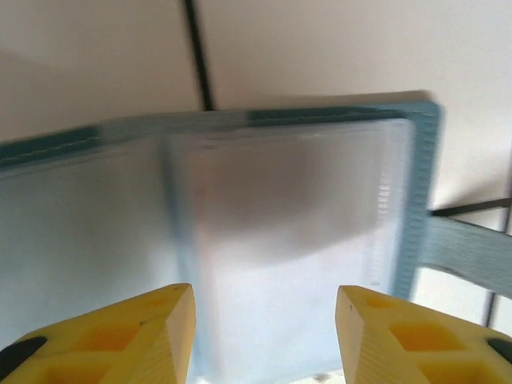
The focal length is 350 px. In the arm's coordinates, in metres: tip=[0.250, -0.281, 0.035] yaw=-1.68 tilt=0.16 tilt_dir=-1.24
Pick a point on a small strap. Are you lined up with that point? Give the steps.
Small strap: at (501, 262)
Where the gripper would land: (255, 256)
Gap right in the picture ≈ 0.082 m
Gap up in the picture ≈ -0.005 m
Picture right, in the arm's axes = (cos(yaw), sin(yaw)) = (cos(-1.68), sin(-1.68)) = (-0.109, -0.994)
Picture up, in the arm's axes = (-sin(yaw), cos(yaw)) = (0.994, -0.109)
Move = gap right × picture right + gap up × picture up = 0.082 × (-0.109, -0.994) + (-0.005) × (0.994, -0.109) = (-0.014, -0.081) m
Target = tip + move = (0.250, -0.281) + (-0.014, -0.081) = (0.236, -0.362) m
Length of the move = √((-0.014)² + (-0.081)²) = 0.082 m
Lined up (within 0.02 m)? 0.082 ≥ 0.02, so no
